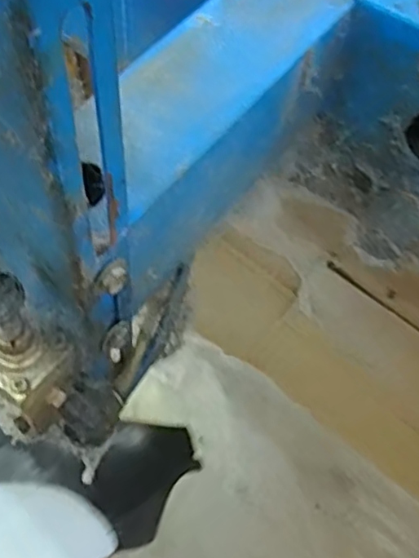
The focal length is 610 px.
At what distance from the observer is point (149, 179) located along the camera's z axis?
22.6 cm

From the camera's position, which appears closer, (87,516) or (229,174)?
(229,174)

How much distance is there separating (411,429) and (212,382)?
0.680ft

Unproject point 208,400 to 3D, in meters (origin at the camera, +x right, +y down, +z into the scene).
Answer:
(-0.003, 0.123, 0.645)

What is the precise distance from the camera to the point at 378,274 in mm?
547

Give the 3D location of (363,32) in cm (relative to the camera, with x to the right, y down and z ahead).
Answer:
(7.5, -12.0, 29.2)

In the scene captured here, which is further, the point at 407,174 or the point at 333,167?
the point at 333,167

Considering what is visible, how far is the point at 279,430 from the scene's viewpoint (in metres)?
0.630

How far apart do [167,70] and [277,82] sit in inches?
1.89

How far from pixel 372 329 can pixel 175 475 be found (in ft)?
0.801

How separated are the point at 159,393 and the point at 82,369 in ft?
1.181

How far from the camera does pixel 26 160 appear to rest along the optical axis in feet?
0.497

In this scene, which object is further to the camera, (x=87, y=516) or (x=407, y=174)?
(x=87, y=516)

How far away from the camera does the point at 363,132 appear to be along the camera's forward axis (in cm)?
34.1

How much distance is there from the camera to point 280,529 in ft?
1.945

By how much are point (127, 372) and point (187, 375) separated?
1.181ft

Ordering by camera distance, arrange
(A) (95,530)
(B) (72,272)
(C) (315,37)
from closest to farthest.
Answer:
(B) (72,272) < (C) (315,37) < (A) (95,530)

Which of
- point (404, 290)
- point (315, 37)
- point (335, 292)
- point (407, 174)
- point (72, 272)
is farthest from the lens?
point (335, 292)

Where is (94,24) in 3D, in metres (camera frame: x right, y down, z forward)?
(-0.025, -0.055, 0.125)

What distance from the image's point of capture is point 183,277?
1.023ft

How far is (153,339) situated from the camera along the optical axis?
308mm

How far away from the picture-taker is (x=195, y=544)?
58.6 cm

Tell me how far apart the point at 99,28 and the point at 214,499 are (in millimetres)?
544
